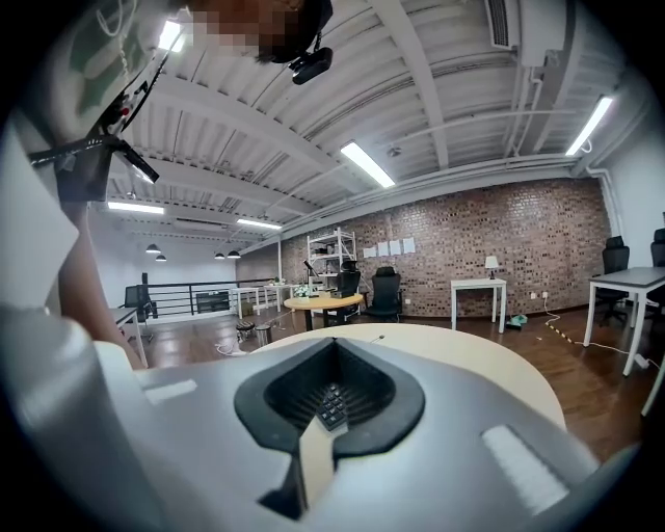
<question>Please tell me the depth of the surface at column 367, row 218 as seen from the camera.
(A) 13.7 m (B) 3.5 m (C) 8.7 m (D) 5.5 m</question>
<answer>B</answer>
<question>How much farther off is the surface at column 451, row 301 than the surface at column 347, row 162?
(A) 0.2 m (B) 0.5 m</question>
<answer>B</answer>
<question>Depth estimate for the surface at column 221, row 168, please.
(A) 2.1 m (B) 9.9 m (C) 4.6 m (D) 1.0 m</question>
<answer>A</answer>
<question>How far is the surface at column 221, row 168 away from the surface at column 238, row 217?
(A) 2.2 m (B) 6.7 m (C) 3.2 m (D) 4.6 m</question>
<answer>A</answer>
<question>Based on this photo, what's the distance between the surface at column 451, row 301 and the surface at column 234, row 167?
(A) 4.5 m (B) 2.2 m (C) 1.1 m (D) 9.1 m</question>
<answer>A</answer>
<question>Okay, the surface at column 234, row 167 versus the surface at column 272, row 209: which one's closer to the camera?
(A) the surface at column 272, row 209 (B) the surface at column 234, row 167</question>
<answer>B</answer>
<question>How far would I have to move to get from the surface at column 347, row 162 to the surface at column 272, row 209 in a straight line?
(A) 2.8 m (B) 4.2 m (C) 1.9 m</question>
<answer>A</answer>
